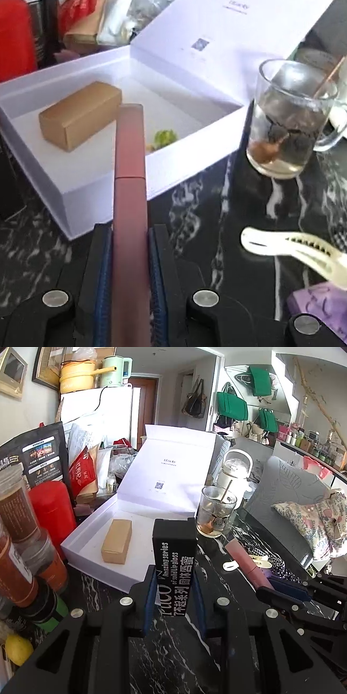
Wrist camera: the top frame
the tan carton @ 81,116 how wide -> About 2.2 inches
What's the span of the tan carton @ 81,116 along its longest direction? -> About 4.3 inches
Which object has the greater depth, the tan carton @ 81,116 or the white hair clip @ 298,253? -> The tan carton
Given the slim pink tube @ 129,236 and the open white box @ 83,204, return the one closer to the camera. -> The slim pink tube
